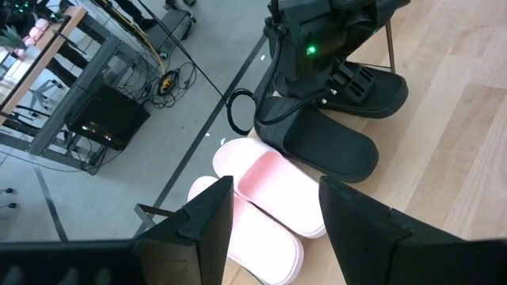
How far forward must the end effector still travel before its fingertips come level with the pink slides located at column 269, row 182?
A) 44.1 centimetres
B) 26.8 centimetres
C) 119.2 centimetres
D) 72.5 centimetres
B
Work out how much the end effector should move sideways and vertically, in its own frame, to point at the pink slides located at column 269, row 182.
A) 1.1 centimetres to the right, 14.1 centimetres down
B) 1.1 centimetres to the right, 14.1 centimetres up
A
